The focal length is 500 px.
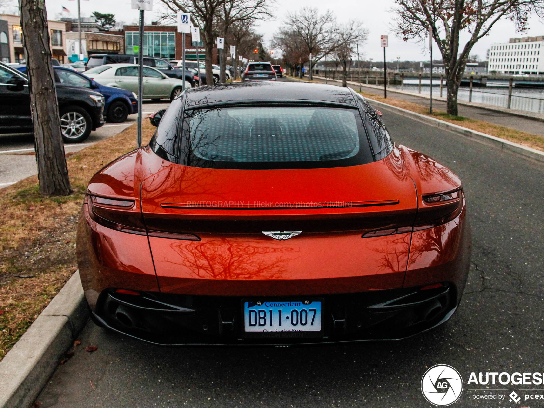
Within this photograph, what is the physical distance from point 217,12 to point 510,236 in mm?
29171

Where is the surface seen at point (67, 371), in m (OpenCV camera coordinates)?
(-1.08, 0.89, 2.62)

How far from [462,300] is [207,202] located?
204 centimetres

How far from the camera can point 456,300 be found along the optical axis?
8.01 ft

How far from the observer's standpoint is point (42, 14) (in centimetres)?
512

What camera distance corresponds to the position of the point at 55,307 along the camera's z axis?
3.00 meters

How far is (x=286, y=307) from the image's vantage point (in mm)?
2219

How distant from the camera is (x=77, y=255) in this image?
2.62 meters

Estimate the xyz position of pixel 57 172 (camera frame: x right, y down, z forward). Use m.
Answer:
(-2.40, -0.36, 5.53)

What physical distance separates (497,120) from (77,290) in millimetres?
14388

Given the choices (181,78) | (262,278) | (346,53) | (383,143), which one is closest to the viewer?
(262,278)

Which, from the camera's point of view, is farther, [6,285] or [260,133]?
[6,285]

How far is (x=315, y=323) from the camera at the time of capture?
88.0 inches

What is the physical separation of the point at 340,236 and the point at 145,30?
3194 inches

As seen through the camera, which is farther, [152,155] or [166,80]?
[166,80]

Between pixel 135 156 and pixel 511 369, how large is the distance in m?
2.42

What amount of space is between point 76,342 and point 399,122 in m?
12.5

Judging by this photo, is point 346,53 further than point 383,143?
Yes

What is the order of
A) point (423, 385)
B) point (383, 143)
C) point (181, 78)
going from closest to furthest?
point (423, 385) < point (383, 143) < point (181, 78)

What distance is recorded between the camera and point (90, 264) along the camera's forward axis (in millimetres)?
2401

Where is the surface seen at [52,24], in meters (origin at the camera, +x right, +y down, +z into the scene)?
(-34.01, -27.88, 76.75)

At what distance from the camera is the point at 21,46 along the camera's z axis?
7716cm

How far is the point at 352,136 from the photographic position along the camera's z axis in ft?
9.39
